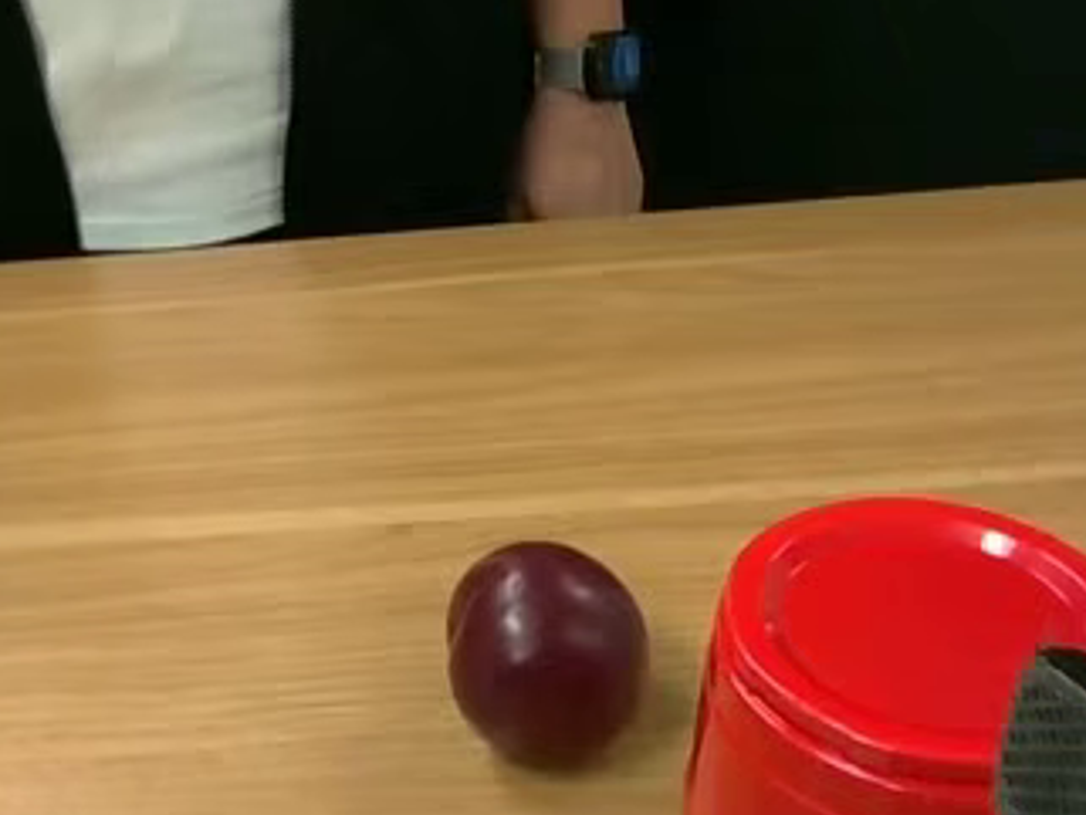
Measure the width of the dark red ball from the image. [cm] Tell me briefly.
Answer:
4.9 centimeters
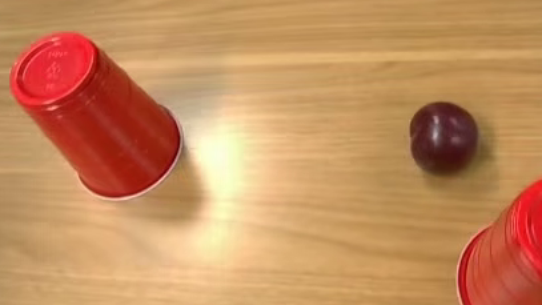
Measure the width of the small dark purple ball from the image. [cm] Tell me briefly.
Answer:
4.9 centimeters
